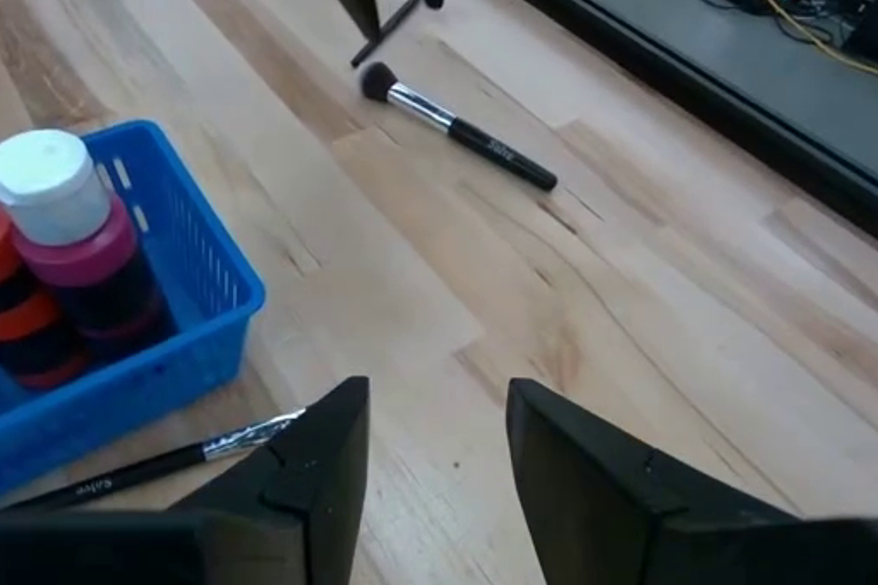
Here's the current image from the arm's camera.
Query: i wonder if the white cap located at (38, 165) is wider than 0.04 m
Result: No.
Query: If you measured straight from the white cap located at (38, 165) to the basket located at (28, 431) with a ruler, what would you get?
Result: About 0.078 m.
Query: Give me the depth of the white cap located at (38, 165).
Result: About 0.153 m.
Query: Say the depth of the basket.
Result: About 0.164 m.
